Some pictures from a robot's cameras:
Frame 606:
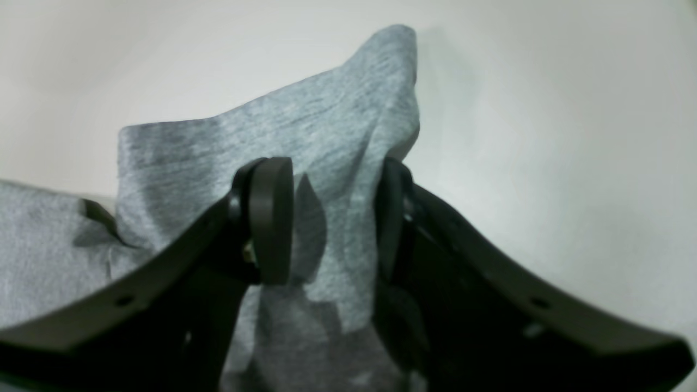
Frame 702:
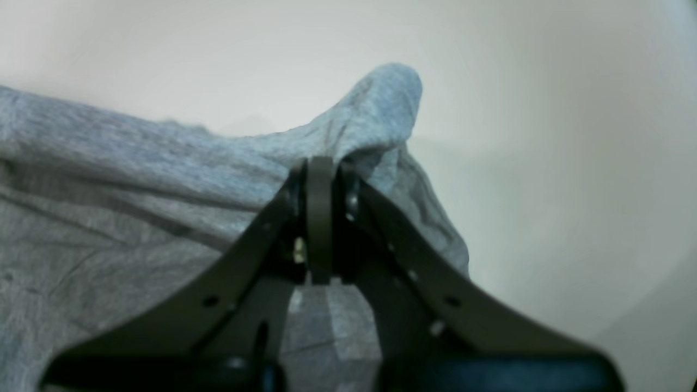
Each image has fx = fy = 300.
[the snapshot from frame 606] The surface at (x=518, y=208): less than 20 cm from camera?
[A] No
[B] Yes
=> [B] Yes
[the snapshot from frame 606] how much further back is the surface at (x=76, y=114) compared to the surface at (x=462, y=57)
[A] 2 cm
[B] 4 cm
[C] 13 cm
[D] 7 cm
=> [D] 7 cm
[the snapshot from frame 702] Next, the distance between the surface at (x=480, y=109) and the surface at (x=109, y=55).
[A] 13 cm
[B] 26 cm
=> [B] 26 cm
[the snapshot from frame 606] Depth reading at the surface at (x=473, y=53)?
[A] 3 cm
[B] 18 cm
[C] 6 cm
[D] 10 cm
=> [D] 10 cm
